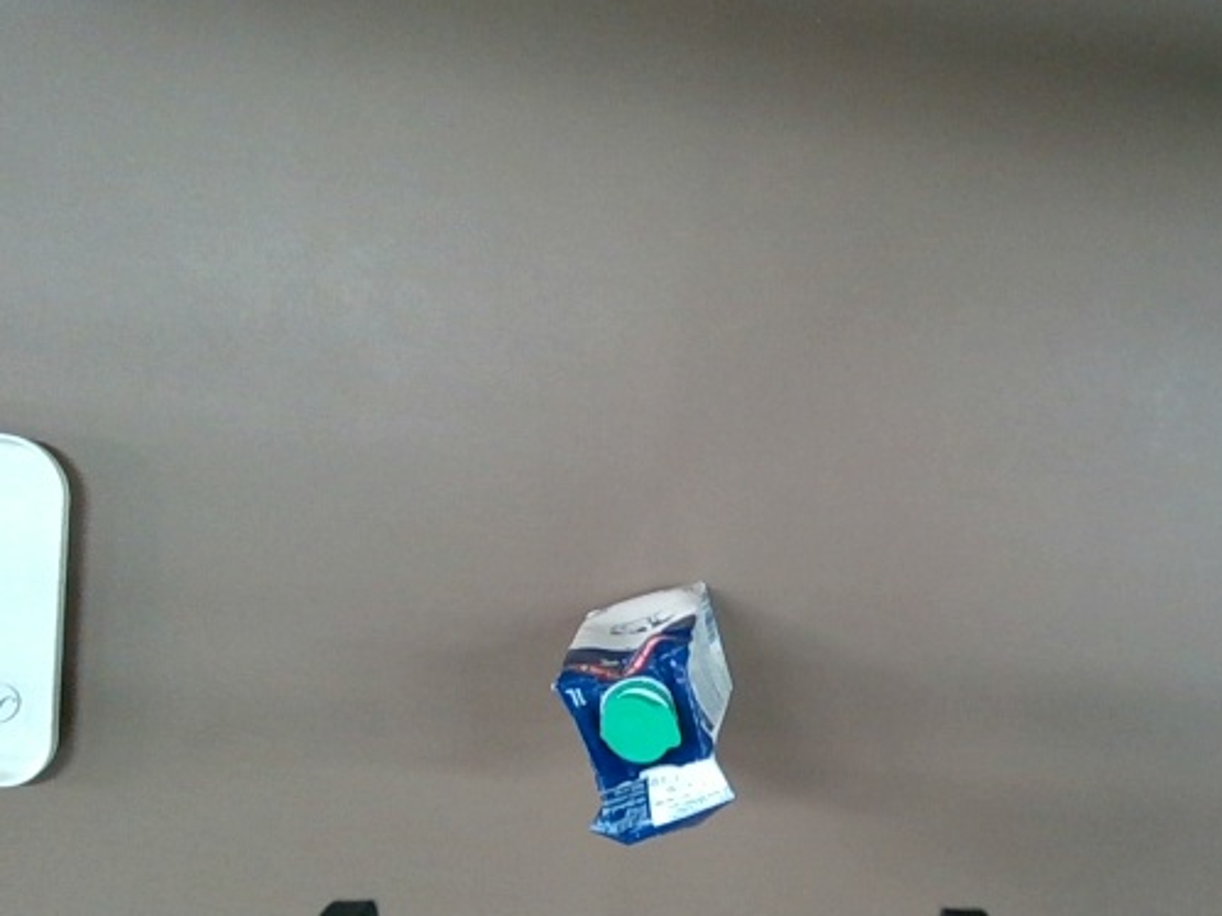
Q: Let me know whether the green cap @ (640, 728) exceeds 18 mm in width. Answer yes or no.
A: Yes
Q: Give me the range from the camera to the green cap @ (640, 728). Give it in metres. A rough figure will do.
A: 0.39 m
